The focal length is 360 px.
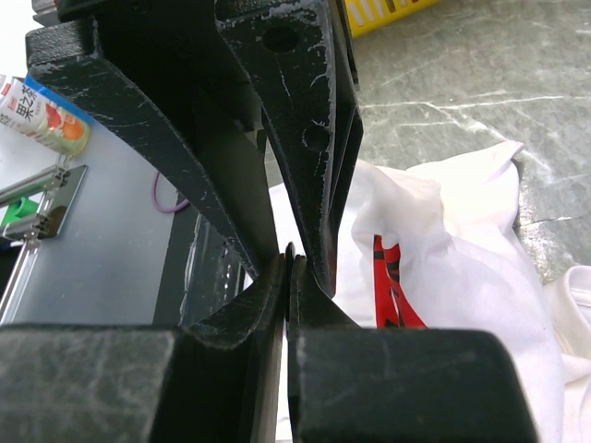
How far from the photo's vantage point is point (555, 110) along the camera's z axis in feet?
1.086

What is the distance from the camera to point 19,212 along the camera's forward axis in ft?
2.598

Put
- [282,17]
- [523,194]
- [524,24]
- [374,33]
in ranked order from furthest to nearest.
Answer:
1. [374,33]
2. [524,24]
3. [523,194]
4. [282,17]

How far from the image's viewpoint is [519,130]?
1.114 ft

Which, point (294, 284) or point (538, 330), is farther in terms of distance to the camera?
point (538, 330)

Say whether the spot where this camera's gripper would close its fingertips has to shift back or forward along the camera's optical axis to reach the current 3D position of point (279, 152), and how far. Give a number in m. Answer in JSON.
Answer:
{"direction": "back", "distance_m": 0.039}

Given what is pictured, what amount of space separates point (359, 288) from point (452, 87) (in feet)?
0.797

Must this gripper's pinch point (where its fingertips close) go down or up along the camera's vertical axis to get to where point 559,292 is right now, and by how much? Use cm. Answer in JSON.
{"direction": "down", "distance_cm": 3.2}

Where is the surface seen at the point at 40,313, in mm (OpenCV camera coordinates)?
(-450, 161, 616)

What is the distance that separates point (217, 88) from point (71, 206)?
0.738m

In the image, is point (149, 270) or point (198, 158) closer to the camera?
point (198, 158)

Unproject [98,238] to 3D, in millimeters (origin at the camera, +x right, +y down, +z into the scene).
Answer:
(-352, 32, 621)

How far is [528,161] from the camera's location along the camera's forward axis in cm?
32.4

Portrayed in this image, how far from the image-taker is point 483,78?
0.382 metres

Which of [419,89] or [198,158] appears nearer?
[198,158]

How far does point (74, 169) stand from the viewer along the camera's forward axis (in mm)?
776

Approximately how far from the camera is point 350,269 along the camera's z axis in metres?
0.366

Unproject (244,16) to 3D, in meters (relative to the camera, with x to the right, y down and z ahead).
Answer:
(-0.011, -0.040, 0.070)

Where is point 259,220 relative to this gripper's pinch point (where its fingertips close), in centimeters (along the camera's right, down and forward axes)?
(-1.2, -1.8, 0.2)

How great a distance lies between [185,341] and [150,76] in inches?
3.18

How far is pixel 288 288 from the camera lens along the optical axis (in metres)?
0.113

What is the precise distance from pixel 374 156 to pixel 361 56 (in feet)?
0.546

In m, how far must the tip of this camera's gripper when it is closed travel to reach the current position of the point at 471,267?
0.111

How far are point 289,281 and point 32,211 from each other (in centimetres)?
89.5

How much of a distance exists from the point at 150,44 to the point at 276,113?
1.48 inches

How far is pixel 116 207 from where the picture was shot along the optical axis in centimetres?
63.1

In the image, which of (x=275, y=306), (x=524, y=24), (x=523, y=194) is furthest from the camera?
(x=524, y=24)
